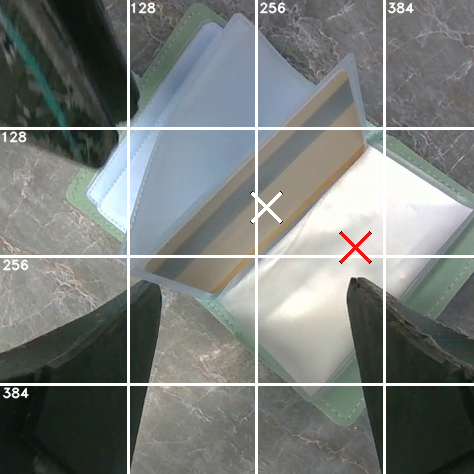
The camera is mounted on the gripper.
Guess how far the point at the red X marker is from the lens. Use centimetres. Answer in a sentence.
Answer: Along the camera's viewing axis, the point at the red X marker is 16.8 cm out.
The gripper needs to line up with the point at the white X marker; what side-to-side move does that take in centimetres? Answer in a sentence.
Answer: Lining my fingers up with the point at the white X marker takes a sideways move of 0.5 cm to the right.
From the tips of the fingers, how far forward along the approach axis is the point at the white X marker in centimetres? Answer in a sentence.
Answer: Looking down the gripper's axis, the fingertips are behind the point at the white X marker by 2.1 cm.
